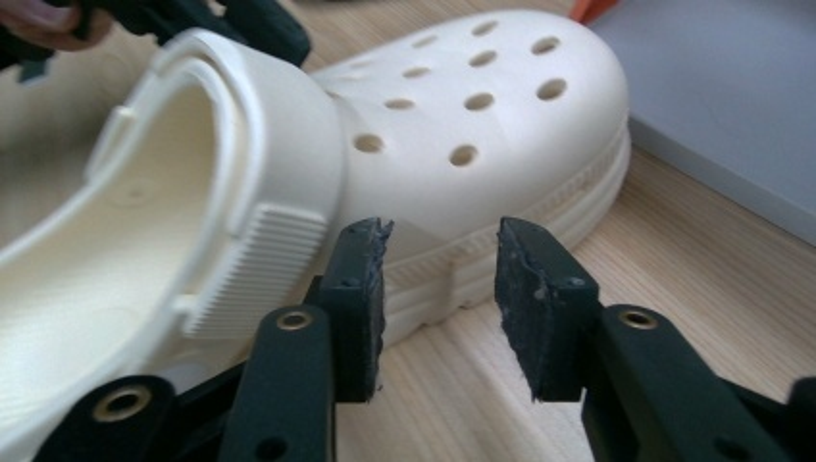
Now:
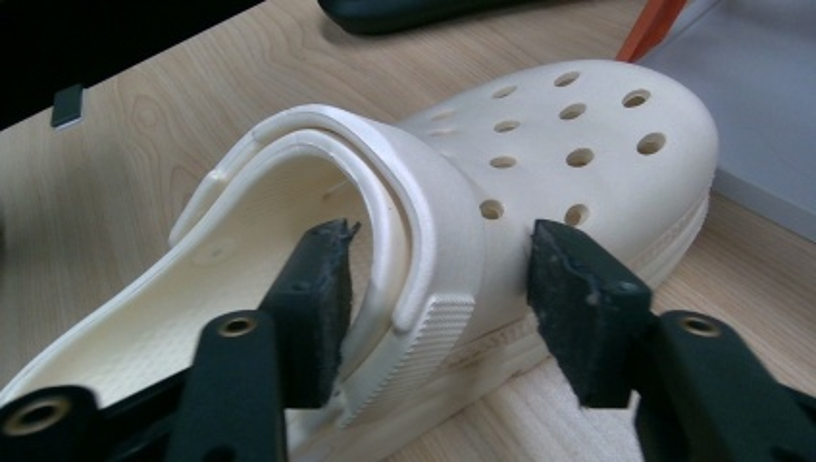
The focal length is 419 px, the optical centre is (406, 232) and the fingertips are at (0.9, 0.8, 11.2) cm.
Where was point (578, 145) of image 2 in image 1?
[479, 89]
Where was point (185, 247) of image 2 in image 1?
[100, 185]
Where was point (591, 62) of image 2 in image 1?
[514, 12]
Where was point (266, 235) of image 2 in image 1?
[187, 179]
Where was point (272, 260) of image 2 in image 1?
[194, 205]
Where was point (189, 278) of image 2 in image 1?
[111, 218]
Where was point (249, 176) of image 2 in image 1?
[150, 111]
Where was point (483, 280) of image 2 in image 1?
[341, 203]
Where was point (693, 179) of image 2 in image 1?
[595, 127]
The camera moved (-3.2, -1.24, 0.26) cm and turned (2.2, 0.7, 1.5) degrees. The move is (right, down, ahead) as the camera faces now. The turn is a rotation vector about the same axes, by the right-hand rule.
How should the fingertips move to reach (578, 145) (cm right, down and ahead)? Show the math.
Match in image 1: (479, 89)
Lens distortion: small
Without the rotation = (479, 89) rotated by (-2.2, -0.7, -1.5) degrees = (469, 105)
Parallax in x = 469 - 578 = -109 px
Pixels from centre = 469 - 406 = 63 px
Depth = (focal length · move right - pixels from centre · move ahead) / parallax = (419 · (-3.2) - 63 · 0.26) / (-109) = (-1340.8 - 16.38) / (-109) = -1357.18 / (-109) = 12.5 cm
Right of the camera = (x - centre x) · depth / focal length = (578 - 406) · 12.5 / 419 = 5.1 cm
Down from the camera = (y - centre y) · depth / focal length = (145 - 232) · 12.5 / 419 = -2.6 cm
From the fingertips = (right, down, depth) - fingertips = (5.1, -2.6, 12.5) - (0.9, 0.8, 11.2) = (4.2, -3.4, 1.3) cm
If I closed now, would that point be between the fingertips? no
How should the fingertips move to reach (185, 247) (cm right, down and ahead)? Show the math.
Match in image 1: (100, 185)
Lens distortion: small
Without the rotation = (100, 185) rotated by (-2.2, -0.7, -1.5) degrees = (92, 209)
Parallax in x = 92 - 185 = -93 px
Pixels from centre = 92 - 406 = -314 px
Depth = (focal length · move right - pixels from centre · move ahead) / parallax = (419 · (-3.2) - (-314) · 0.26) / (-93) = (-1340.8 - (-81.64)) / (-93) = -1259.16 / (-93) = 13.5 cm
Right of the camera = (x - centre x) · depth / focal length = (185 - 406) · 13.5 / 419 = -7.1 cm
Down from the camera = (y - centre y) · depth / focal length = (247 - 232) · 13.5 / 419 = 0.5 cm
From the fingertips = (right, down, depth) - fingertips = (-7.1, 0.5, 13.5) - (0.9, 0.8, 11.2) = (-8.0, -0.3, 2.3) cm
If I closed now, would that point be between the fingertips? no
